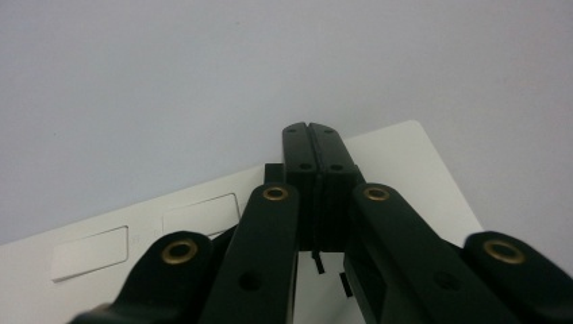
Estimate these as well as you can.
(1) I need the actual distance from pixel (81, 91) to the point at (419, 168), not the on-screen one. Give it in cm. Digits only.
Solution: 20.9
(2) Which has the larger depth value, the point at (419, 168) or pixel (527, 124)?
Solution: pixel (527, 124)
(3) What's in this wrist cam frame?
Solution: A black two-fingered gripper with its tips together over a flat white panel with a rounded corner, on a plain pale background.
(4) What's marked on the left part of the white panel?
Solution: Dark-edged rectangular outlines
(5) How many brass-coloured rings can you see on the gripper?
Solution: There are four brass-coloured rings.
